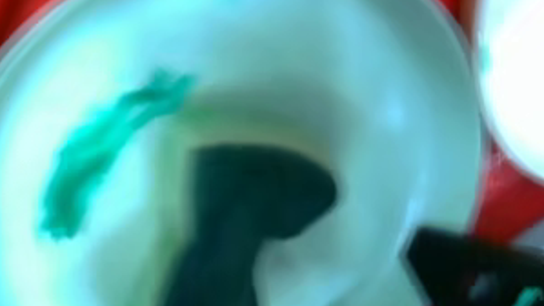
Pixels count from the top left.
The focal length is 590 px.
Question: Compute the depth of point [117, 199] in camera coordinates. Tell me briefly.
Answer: The depth of point [117, 199] is 19.1 cm.

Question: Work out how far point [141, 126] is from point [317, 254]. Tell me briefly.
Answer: The straight-line distance between point [141, 126] and point [317, 254] is 9.1 cm.

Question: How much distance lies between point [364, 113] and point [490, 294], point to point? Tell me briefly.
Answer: The distance from point [364, 113] to point [490, 294] is 7.3 cm.

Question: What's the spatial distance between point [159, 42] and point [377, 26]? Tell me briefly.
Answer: Point [159, 42] and point [377, 26] sit about 7.1 cm from each other.

